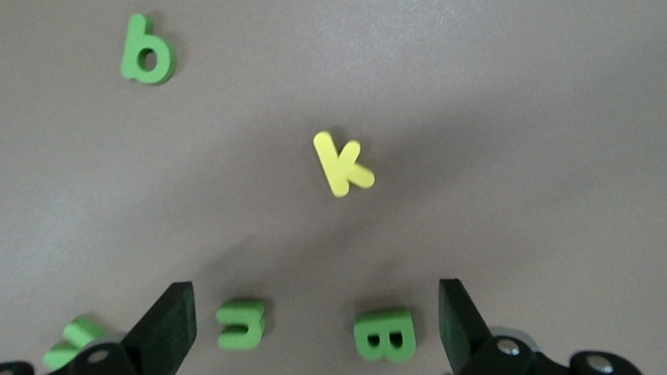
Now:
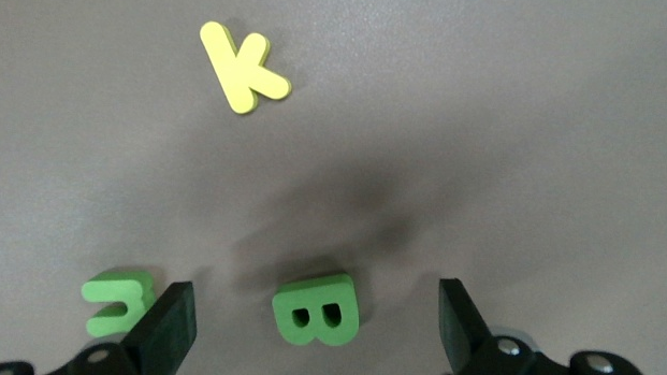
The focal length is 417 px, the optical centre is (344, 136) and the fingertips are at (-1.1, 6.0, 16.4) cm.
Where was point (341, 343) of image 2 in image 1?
[402, 359]
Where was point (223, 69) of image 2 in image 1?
[329, 166]
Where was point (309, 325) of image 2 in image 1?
[380, 346]
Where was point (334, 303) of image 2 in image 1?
[398, 330]
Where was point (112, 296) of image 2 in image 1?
[237, 319]
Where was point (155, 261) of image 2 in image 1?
[267, 295]
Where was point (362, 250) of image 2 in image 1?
[418, 291]
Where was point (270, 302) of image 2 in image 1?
[352, 330]
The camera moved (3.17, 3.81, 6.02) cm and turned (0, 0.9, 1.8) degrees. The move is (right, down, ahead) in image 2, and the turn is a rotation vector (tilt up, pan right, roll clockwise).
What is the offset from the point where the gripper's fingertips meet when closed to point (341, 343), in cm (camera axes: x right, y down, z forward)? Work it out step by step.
Match in image 1: (402, 359)
Lens distortion: small
Corrected for the turn = (402, 359) rotated by (0, -0.9, -1.8) degrees = (402, 357)
Disparity in x = 402 - 341 = 61 px
Pixels from centre = 402 - 344 = 58 px
Depth = (focal length * move right - pixels from centre * move ahead) / disparity = (417 * 3.17 - 58 * 6.02) / 61 = (1321.89 - 349.16) / 61 = 972.73 / 61 = 15.9 cm
Right of the camera = (x - centre x) * depth / focal length = (341 - 344) * 15.9 / 417 = -0.1 cm
Down from the camera = (y - centre y) * depth / focal length = (343 - 136) * 15.9 / 417 = 7.9 cm
Offset = (right, down, depth) - fingertips = (-0.1, 7.9, 15.9) - (-1.1, 6.0, 16.4) = (1.0, 1.9, -0.5) cm
Between the fingers? no
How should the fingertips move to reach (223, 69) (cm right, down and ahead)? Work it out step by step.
Match in image 1: (329, 166)
Lens distortion: small
Corrected for the turn = (329, 166) rotated by (0, -0.9, -1.8) degrees = (323, 167)
Disparity in x = 323 - 223 = 100 px
Pixels from centre = 323 - 344 = -21 px
Depth = (focal length * move right - pixels from centre * move ahead) / disparity = (417 * 3.17 - (-21) * 6.02) / 100 = (1321.89 - (-126.42)) / 100 = 1448.31 / 100 = 14.5 cm
Right of the camera = (x - centre x) * depth / focal length = (223 - 344) * 14.5 / 417 = -4.2 cm
Down from the camera = (y - centre y) * depth / focal length = (69 - 136) * 14.5 / 417 = -2.3 cm
Offset = (right, down, depth) - fingertips = (-4.2, -2.3, 14.5) - (-1.1, 6.0, 16.4) = (-3.1, -8.3, -1.9) cm
Between the fingers? no
